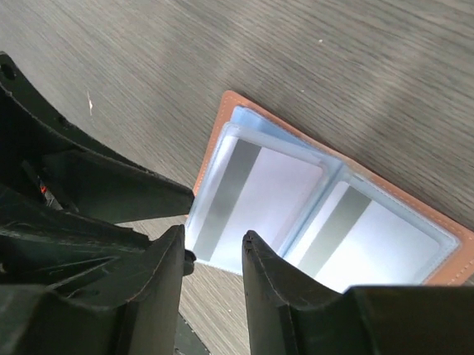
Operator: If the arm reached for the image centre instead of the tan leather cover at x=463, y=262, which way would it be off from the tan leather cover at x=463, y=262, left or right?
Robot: Left.
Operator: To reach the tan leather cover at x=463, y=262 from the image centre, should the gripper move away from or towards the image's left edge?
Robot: Away from.
